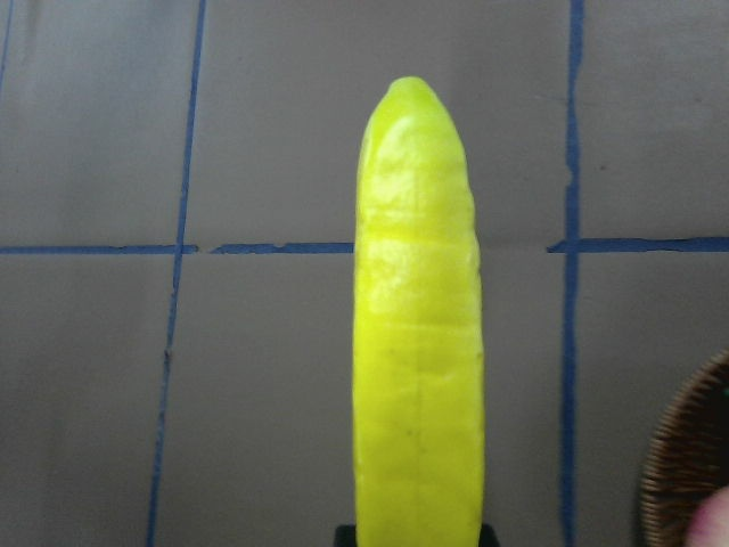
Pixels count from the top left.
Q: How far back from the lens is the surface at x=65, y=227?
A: 663 mm
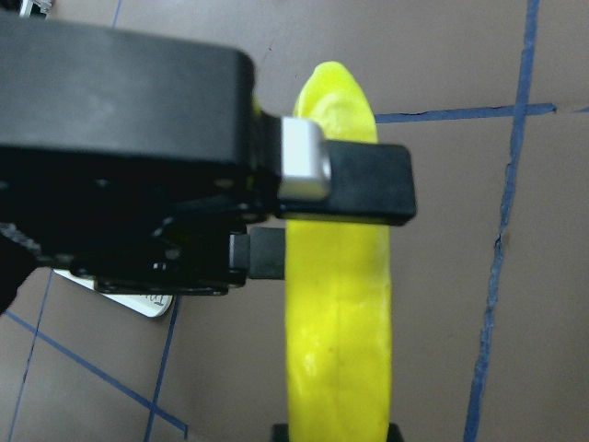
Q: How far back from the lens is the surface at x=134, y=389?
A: 608 mm
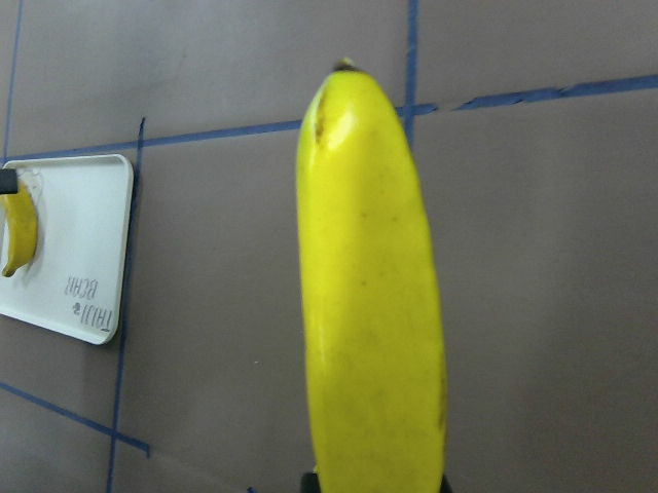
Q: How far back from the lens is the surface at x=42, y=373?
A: 748 mm
